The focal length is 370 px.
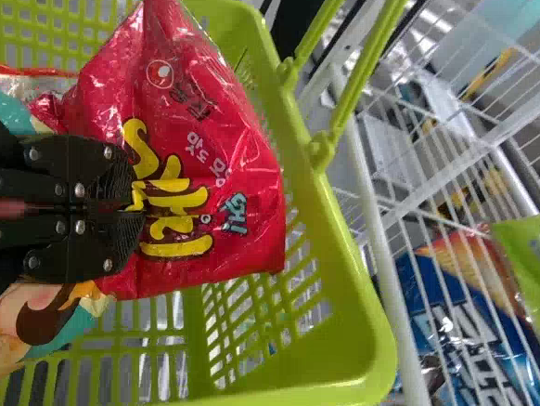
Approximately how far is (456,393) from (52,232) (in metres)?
0.310

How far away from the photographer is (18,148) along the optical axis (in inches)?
4.13

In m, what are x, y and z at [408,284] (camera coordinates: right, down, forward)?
(0.128, 0.075, 0.336)

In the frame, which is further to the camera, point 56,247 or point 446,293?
point 446,293

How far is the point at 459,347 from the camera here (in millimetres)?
294

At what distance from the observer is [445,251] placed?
1.087ft

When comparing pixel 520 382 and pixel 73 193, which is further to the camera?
pixel 520 382

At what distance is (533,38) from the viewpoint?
67.49 inches

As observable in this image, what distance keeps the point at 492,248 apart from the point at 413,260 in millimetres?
65

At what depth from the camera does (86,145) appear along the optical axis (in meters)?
0.130

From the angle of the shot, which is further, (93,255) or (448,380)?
(448,380)

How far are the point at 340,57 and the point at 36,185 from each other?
32.6 centimetres

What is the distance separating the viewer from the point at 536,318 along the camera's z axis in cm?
26.7

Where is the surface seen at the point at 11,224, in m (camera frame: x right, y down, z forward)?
(-0.072, 0.006, 0.100)

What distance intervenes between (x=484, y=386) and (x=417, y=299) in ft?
0.261

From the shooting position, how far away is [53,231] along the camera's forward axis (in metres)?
0.114

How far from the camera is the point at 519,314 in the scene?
0.931ft

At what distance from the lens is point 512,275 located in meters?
0.290

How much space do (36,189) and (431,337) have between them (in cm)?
31.0

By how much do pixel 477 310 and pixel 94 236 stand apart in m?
0.297

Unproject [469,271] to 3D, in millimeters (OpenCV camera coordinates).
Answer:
(171, 59, 313)
